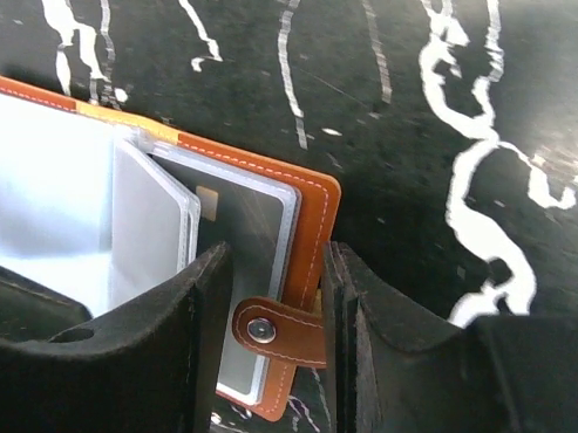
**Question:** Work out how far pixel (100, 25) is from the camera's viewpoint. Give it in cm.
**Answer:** It's roughly 15.7 cm from the lens.

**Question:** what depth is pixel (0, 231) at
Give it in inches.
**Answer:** Depth: 7.7 in.

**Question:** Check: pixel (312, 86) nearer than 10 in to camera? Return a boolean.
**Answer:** True

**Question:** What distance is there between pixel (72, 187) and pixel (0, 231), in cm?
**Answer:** Just about 4.6 cm.

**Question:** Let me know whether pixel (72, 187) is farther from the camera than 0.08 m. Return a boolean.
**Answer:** True

